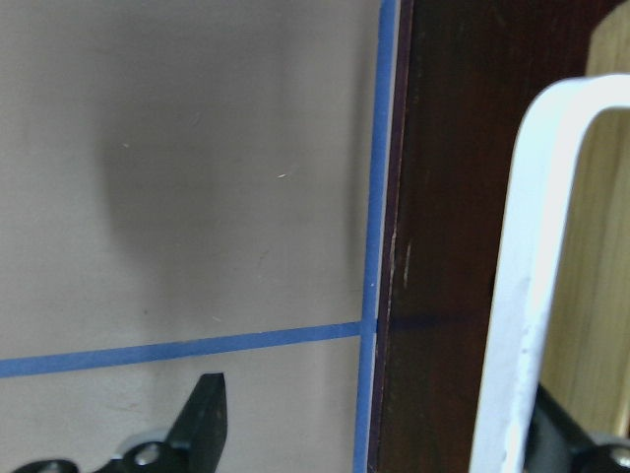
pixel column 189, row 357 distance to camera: 258 mm
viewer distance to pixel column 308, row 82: 249 mm
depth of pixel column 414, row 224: 262 mm
